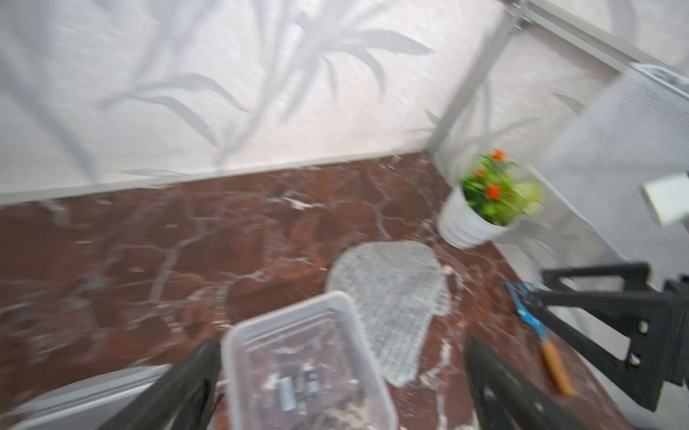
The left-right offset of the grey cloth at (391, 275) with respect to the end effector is 9 cm to the right.
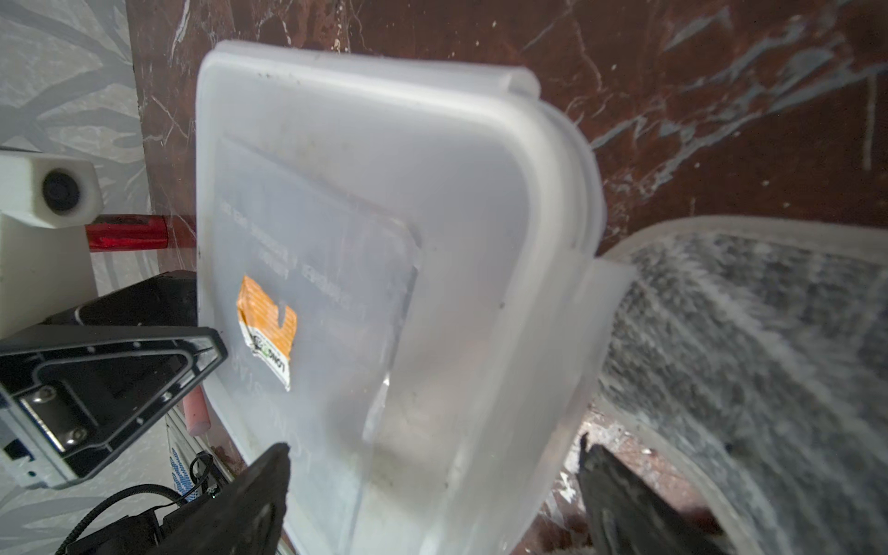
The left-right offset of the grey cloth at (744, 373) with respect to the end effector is 9 cm to the right.
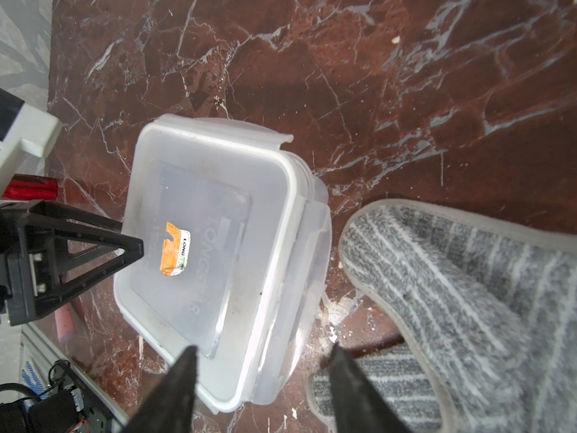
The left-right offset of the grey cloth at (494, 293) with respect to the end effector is 14 cm to the right.
